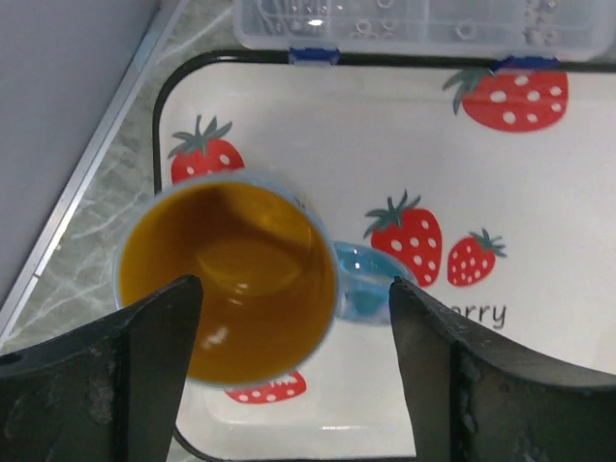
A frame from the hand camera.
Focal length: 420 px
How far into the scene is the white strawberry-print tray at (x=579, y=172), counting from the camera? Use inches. Estimated at 10.7 in.
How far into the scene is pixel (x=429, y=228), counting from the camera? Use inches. Estimated at 10.8 in.
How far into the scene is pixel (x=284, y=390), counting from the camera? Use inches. Estimated at 11.3 in.
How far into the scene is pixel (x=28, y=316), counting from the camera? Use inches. Estimated at 11.0 in.
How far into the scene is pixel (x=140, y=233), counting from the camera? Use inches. Estimated at 6.2 in.
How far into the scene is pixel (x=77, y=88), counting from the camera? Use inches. Estimated at 9.0 in.
